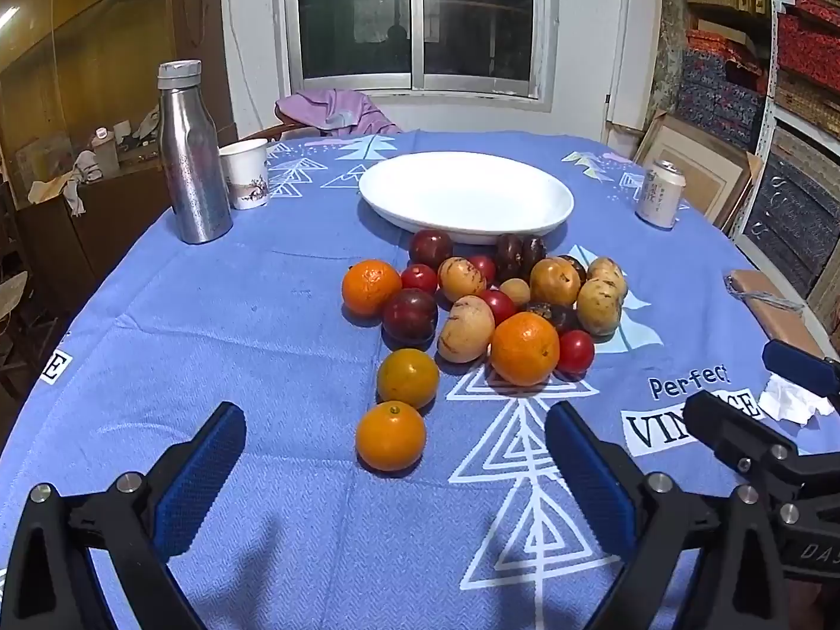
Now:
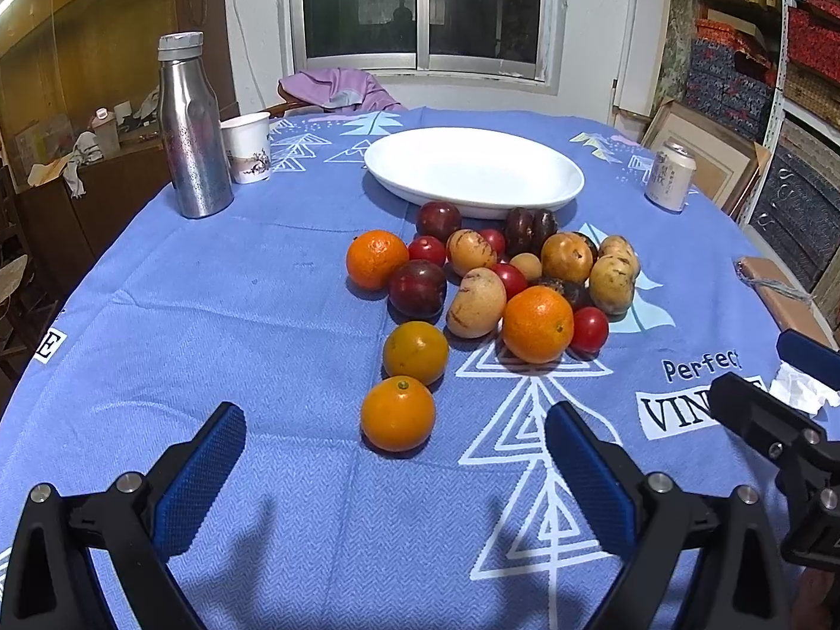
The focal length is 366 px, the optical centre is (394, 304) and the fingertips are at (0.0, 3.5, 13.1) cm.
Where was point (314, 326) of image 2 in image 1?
[312, 352]
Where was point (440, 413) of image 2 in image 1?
[431, 435]
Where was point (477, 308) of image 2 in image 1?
[466, 335]
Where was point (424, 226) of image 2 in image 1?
[417, 254]
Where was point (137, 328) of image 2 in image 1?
[142, 353]
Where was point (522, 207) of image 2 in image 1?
[511, 233]
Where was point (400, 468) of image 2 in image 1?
[393, 487]
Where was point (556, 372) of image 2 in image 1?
[543, 394]
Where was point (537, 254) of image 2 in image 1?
[526, 279]
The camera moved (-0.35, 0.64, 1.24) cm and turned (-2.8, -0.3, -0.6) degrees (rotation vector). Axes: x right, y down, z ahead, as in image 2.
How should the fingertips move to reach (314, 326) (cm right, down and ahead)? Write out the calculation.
In image 1: (312, 352)
Lens distortion: small
Corrected for the turn = (312, 352) rotated by (2.8, 0.3, 0.6) degrees = (314, 333)
Disparity in y = 333 - 326 = 7 px, too small to triangulate
Estimated depth ≈ 24.8 cm
Right of the camera = (x - centre x) · depth / focal length = (314 - 394) · 24.8 / 366 = -5.4 cm
Down from the camera = (y - centre y) · depth / focal length = (326 - 304) · 24.8 / 366 = 1.5 cm
Offset = (right, down, depth) - fingertips = (-5.4, 1.5, 24.8) - (0.0, 3.5, 13.1) = (-5.4, -2.0, 11.7) cm
Is that point where the fingertips would close? no
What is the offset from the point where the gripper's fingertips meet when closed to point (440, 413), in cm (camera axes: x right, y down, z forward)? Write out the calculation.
In image 1: (431, 435)
Lens distortion: small
Corrected for the turn = (431, 435) rotated by (2.8, 0.3, 0.6) degrees = (431, 416)
Disparity in x = 431 - 440 = -9 px, too small to triangulate
Estimated depth ≈ 19.9 cm
Right of the camera ≈ 2.6 cm
Down from the camera ≈ 6.2 cm
Offset = (right, down, depth) - fingertips = (2.6, 6.2, 19.9) - (0.0, 3.5, 13.1) = (2.6, 2.7, 6.8) cm
Is that point where the fingertips would close? no
